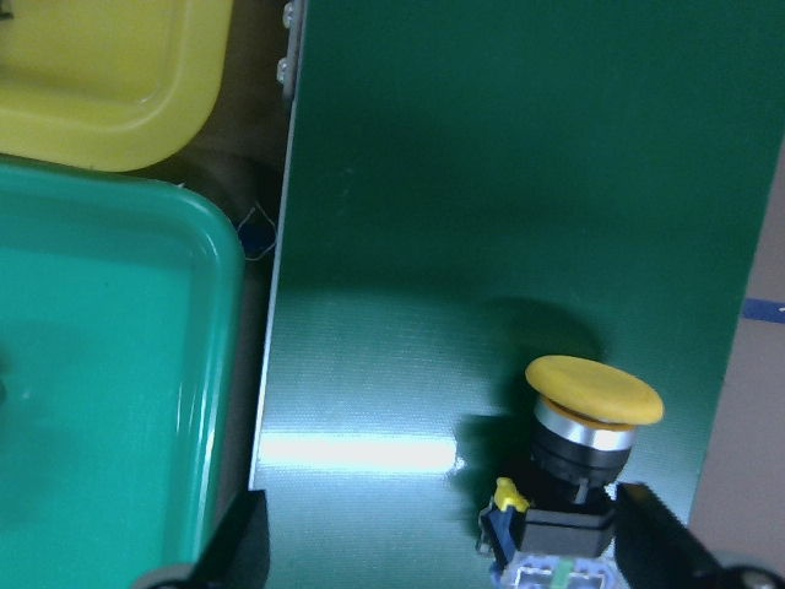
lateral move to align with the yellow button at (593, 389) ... 4.2 centimetres right.
